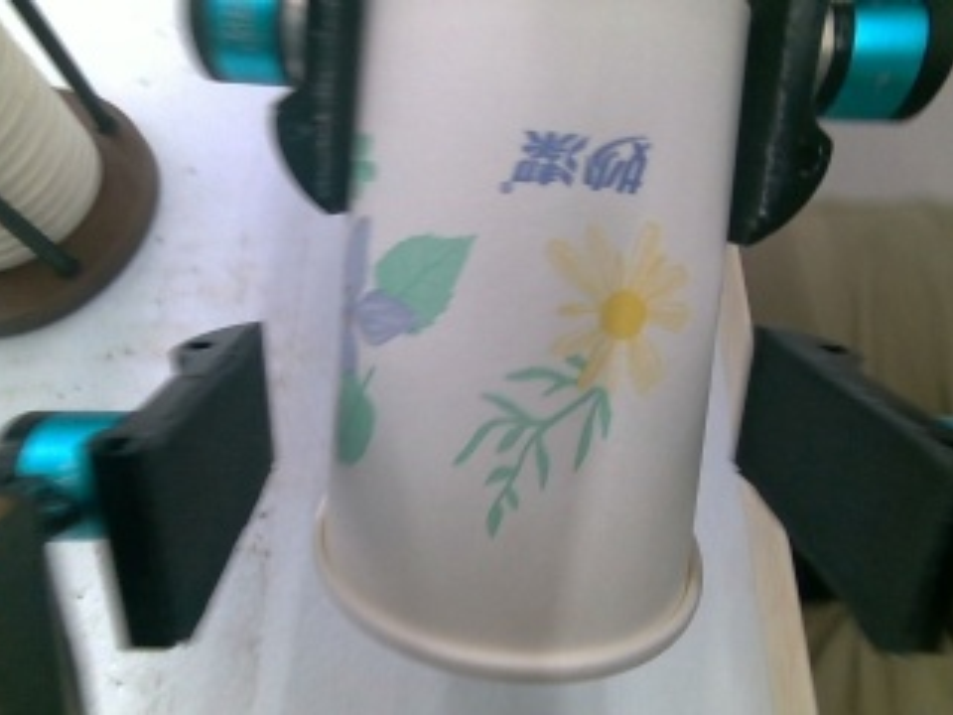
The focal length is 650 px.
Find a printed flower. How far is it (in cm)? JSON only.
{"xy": [629, 290], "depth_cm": 6.9}
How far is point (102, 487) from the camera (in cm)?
6.9
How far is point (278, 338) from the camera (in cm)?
22.1
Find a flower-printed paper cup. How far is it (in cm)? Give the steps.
Position in the image: (504, 543)
Opposite edges: (347, 316), (709, 346)
Span in pixels = √((709 − 347)² + (346 − 316)²) = 363 px
Actual span ≈ 4.6 cm
Depth = focal length × actual span / span in pixels = 650 × 4.6 / 363 = 8.2 cm
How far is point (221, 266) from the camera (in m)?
0.234
